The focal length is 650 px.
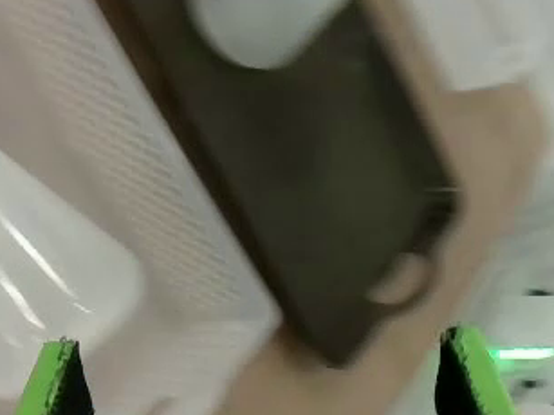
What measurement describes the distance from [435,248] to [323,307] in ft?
0.479

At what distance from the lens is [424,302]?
2.040ft

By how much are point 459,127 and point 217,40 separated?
380mm

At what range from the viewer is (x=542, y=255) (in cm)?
199.4

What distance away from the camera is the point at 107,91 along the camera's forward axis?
1.149ft

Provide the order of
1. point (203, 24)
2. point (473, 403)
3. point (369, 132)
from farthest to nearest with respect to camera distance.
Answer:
point (369, 132)
point (203, 24)
point (473, 403)

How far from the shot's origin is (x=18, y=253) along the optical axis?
0.920 ft

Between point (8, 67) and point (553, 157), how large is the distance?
1.757m

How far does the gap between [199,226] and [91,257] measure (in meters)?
0.084

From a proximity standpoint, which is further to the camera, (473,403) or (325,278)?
(325,278)

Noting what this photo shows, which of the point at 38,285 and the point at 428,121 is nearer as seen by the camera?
the point at 38,285

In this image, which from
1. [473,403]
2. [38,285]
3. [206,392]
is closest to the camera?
[473,403]

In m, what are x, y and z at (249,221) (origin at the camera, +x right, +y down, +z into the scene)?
(-0.019, 0.010, 0.464)

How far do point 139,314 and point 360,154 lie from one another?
276 mm

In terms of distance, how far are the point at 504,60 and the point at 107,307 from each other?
62.3 centimetres

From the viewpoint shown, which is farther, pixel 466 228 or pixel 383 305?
pixel 466 228

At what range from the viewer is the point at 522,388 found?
101.0 centimetres

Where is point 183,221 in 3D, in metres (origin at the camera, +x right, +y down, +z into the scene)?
(-0.053, 0.008, 0.371)

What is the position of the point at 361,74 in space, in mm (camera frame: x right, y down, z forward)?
(84, -129, 630)

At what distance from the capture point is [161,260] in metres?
0.401

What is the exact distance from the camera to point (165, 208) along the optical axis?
374mm

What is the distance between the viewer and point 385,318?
1.734 ft

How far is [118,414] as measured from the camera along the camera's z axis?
0.349 m
